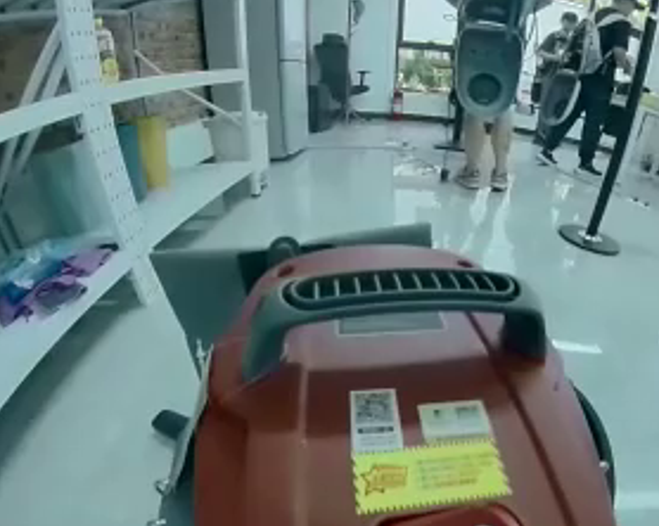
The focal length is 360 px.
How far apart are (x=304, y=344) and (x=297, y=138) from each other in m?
2.862

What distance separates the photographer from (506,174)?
7.093ft

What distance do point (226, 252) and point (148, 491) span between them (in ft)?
1.575

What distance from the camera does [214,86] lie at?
2556 millimetres

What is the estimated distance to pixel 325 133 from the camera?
13.001 feet

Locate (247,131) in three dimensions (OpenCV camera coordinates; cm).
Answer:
(-39.0, -63.4, 180.9)

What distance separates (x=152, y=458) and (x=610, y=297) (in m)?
1.363

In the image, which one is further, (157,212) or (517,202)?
(517,202)

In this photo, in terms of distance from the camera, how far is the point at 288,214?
168.1cm

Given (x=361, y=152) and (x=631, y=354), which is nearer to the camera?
(x=631, y=354)

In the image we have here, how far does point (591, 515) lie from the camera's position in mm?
89

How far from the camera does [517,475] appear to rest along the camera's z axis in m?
0.106

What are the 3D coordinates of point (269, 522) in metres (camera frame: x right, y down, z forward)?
(-0.027, 0.094, 0.111)

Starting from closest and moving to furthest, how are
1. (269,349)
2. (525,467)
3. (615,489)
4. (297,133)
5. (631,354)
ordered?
1. (525,467)
2. (269,349)
3. (615,489)
4. (631,354)
5. (297,133)

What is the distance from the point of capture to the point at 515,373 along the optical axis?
0.478 feet

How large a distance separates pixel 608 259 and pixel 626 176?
111.05 inches

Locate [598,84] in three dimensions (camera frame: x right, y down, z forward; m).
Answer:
(2.106, -1.689, 2.599)

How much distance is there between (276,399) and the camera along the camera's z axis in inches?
5.72

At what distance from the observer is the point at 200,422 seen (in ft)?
0.507

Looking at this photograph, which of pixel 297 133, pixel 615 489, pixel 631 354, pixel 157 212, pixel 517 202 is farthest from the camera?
pixel 297 133

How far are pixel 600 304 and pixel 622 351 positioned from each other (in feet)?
0.804

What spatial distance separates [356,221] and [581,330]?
0.984 metres

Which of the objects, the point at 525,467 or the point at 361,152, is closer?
the point at 525,467
